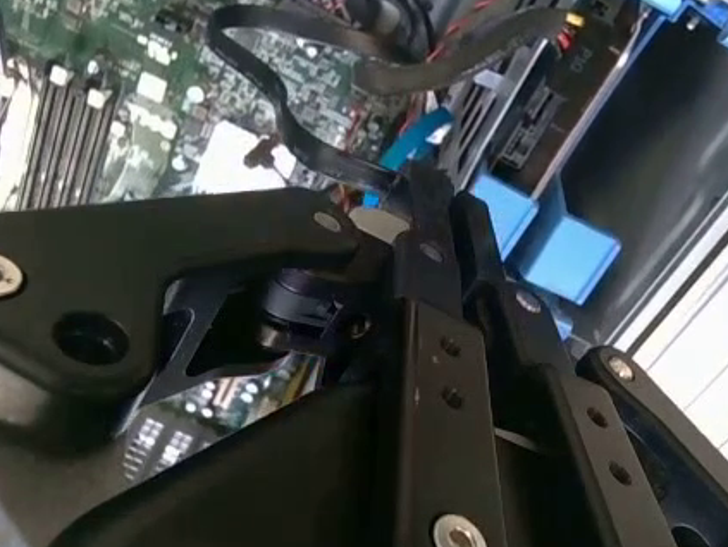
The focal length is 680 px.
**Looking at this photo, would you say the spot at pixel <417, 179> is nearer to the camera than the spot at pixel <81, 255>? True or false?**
false

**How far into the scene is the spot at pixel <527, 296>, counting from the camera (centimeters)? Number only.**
12.5

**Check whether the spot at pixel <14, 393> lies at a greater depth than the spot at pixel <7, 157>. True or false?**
false

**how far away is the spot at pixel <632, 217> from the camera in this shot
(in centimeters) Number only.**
24.6

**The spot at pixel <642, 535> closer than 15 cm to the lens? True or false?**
true

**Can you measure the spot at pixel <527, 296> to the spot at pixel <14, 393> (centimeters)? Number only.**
8.6

